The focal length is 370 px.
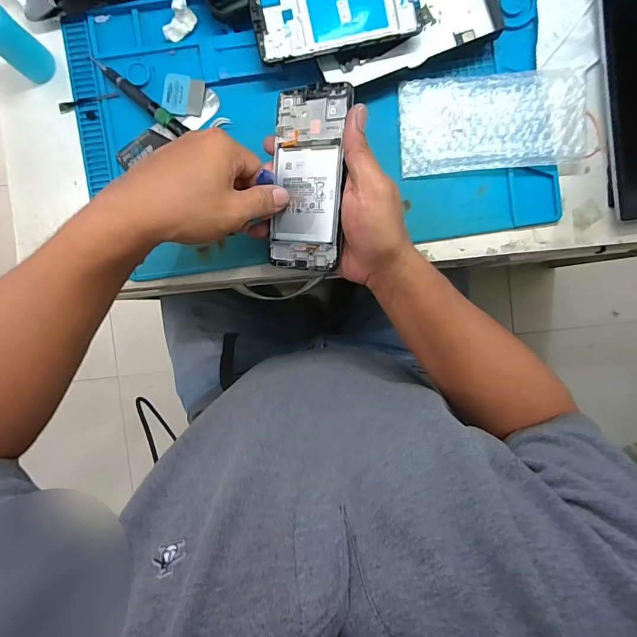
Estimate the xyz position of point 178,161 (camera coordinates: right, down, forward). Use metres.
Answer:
(-0.099, -0.111, 0.265)

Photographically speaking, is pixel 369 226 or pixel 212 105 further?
pixel 212 105

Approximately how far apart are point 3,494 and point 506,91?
542mm

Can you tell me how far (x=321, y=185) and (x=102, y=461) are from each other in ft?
3.886

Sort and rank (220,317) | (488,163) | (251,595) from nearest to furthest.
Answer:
(251,595) < (488,163) < (220,317)

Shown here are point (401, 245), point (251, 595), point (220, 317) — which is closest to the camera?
point (251, 595)

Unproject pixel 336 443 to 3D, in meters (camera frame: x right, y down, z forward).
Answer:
(0.016, 0.108, 0.323)

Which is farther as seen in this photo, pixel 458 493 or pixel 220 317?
pixel 220 317

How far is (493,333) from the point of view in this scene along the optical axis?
345 millimetres

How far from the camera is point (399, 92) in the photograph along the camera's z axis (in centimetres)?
38.4

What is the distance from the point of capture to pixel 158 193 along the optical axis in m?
0.259

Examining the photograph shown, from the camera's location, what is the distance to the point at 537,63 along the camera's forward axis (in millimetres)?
382

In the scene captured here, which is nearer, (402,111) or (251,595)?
(251,595)

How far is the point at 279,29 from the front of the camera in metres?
0.356

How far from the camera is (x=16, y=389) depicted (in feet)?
0.877

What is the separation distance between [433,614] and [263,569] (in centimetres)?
9.3

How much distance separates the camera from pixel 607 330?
3.843 feet

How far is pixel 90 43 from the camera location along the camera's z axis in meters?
0.382

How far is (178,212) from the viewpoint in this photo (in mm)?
265

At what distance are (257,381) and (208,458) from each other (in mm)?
117

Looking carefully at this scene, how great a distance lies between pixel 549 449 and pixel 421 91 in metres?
0.357

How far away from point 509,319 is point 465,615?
1104 millimetres

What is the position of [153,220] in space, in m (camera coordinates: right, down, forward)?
(-0.114, -0.068, 0.259)
